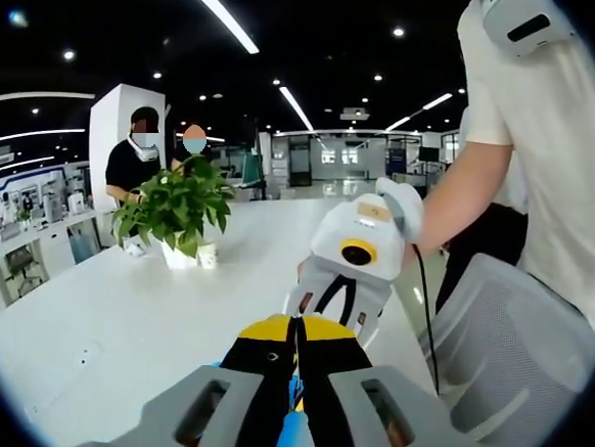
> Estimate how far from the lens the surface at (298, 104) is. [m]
4.188 m
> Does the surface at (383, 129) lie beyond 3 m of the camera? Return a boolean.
true
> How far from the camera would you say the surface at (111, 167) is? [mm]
924 mm
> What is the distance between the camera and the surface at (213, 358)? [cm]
28.2 cm
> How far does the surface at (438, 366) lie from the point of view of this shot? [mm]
272 mm
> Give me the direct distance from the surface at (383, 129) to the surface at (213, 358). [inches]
219.0 in
